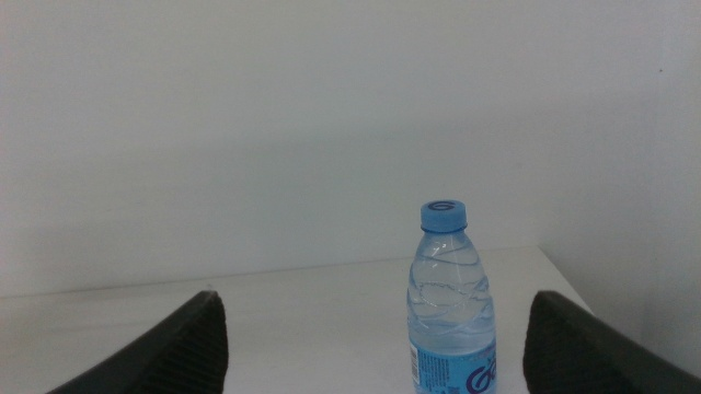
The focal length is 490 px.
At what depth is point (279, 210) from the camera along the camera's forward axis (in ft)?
2.126

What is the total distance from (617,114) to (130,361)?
0.645 m

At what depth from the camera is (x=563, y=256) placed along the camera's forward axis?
0.662 m

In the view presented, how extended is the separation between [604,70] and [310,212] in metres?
0.392

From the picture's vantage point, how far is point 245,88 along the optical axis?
0.596 meters

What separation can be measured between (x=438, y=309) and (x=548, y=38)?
0.381 m

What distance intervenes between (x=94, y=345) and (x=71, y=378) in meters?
0.056

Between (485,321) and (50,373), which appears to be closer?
(485,321)

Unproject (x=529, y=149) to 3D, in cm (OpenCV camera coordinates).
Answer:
(23.1, -6.2, 61.5)

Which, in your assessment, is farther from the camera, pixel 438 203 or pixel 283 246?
pixel 283 246

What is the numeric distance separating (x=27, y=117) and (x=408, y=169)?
0.476 metres

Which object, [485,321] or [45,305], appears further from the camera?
[45,305]

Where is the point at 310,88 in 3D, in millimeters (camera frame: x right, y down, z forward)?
(-39, -134, 594)

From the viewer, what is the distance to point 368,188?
63.6 centimetres

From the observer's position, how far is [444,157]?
0.620 meters

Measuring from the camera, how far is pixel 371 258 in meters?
0.669

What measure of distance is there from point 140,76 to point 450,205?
0.424 meters

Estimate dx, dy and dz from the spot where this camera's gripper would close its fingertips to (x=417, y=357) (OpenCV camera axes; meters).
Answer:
(0.049, 0.088, 0.256)

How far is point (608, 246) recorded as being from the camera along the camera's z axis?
0.657 meters

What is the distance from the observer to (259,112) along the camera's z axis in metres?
0.605

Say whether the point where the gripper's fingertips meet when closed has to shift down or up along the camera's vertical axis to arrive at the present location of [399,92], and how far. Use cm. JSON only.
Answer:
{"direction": "up", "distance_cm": 16.0}

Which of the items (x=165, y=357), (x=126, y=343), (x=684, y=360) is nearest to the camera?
(x=165, y=357)

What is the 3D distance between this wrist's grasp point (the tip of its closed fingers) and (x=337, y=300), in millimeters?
472

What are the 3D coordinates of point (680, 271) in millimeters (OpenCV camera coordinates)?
(397, 85, 583)

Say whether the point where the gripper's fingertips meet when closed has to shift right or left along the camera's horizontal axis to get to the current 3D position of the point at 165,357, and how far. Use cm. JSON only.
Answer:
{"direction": "left", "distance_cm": 3.8}

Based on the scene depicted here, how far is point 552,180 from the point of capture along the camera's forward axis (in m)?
0.628

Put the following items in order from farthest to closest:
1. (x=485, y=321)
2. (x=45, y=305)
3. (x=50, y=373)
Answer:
(x=45, y=305)
(x=50, y=373)
(x=485, y=321)
